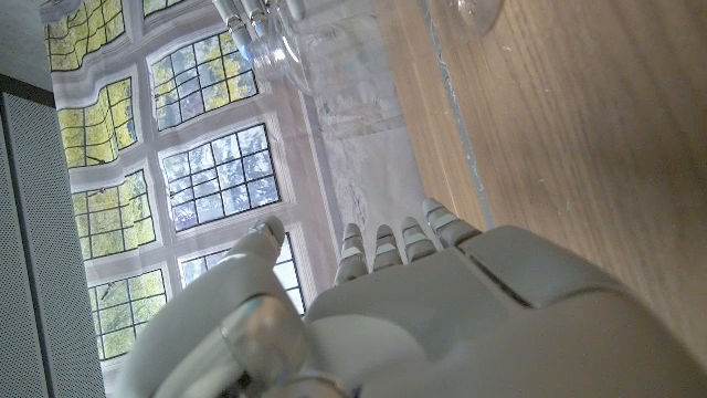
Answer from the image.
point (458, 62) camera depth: 22.2 centimetres.
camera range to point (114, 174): 65.0 centimetres.
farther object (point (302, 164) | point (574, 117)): Point (302, 164).
